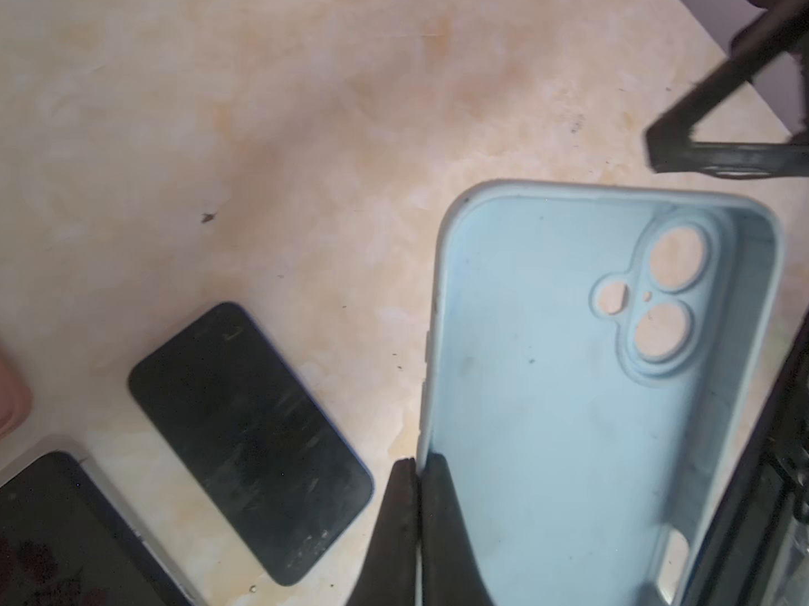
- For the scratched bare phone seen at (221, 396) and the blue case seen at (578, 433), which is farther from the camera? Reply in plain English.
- Ranking the scratched bare phone seen at (221, 396) and the blue case seen at (578, 433) by depth, the farther comes out as the scratched bare phone.
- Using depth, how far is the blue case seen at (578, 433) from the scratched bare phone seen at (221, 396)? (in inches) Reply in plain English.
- The real-world distance between the blue case seen at (578, 433) and the scratched bare phone seen at (221, 396) is approximately 7.7 inches.
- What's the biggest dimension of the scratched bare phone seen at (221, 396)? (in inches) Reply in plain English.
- Measured along its longest side, the scratched bare phone seen at (221, 396) is about 5.7 inches.
